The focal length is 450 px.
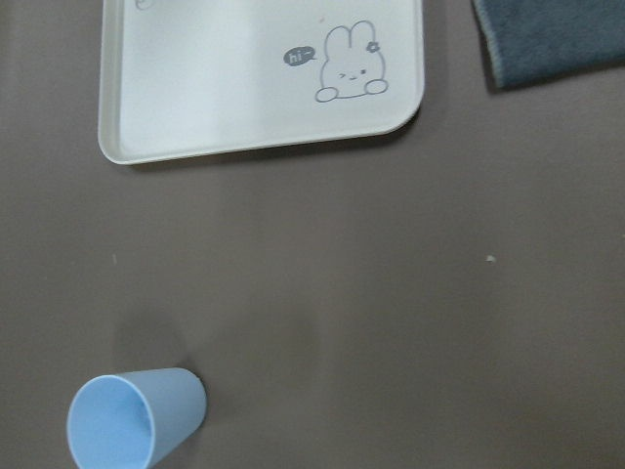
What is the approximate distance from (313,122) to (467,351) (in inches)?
8.38

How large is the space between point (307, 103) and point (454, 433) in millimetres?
277

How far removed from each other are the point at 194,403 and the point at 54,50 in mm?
399

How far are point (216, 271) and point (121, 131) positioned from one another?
0.570 ft

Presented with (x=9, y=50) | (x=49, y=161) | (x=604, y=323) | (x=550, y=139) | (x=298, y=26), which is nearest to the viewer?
(x=604, y=323)

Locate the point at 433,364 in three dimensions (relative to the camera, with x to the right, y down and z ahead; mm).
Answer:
(87, 96, 327)

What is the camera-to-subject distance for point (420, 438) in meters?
0.33

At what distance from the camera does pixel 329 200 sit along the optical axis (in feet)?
1.20

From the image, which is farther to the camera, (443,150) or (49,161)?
(49,161)

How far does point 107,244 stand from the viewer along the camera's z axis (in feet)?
1.43

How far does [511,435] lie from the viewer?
0.31 meters

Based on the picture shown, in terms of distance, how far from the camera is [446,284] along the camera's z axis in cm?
32.9

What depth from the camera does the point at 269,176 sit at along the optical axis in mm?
384

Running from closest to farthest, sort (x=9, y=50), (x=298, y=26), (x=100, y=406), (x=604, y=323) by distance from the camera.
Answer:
(x=604, y=323), (x=100, y=406), (x=298, y=26), (x=9, y=50)

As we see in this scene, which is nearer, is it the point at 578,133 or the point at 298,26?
the point at 578,133

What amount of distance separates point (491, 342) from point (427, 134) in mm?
159

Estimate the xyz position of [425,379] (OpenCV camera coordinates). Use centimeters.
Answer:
(8.1, 10.6, 32.8)

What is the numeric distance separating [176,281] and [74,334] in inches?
4.99

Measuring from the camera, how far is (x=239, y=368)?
377mm

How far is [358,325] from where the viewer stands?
1.141ft

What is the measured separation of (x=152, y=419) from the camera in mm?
303

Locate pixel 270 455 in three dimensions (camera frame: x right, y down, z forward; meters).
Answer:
(-0.034, 0.178, 0.362)
